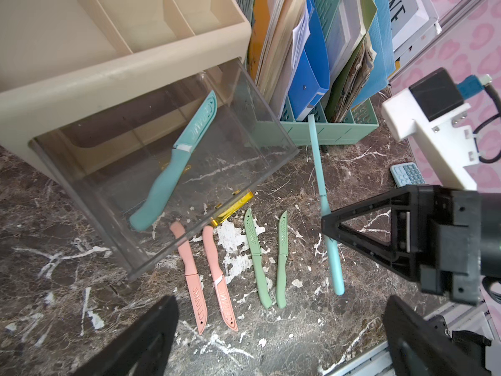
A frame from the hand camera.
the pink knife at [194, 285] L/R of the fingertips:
Left.
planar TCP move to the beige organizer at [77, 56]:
Left: 15.2 centimeters, then up: 9.9 centimeters.
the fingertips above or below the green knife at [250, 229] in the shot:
Below.
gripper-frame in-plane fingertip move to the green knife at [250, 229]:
Left: 5.7 centimeters, then down: 16.2 centimeters.
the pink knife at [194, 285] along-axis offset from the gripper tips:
17.5 centimeters.
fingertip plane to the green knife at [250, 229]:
26.5 centimeters.
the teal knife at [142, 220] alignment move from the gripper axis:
Left: 12.7 centimeters, then down: 2.5 centimeters.
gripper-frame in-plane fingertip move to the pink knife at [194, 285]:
Left: 13.9 centimeters, then down: 19.8 centimeters.
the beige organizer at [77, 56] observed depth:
15.7 centimeters.
